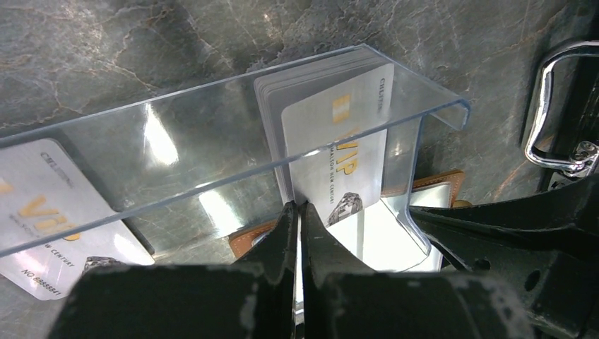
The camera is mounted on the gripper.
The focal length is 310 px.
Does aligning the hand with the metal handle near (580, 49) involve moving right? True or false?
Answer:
true
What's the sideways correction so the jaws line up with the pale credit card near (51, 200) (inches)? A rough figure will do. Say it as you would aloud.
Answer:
four inches left
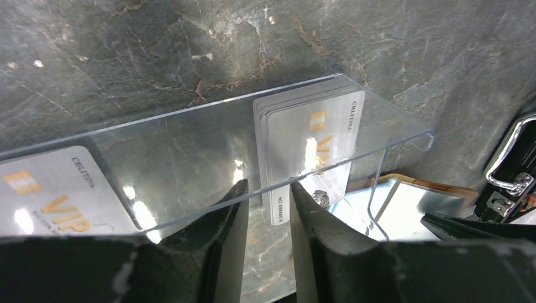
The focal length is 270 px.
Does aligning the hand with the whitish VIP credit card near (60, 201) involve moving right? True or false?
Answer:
false
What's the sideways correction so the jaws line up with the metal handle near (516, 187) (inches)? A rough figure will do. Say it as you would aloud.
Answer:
eleven inches right
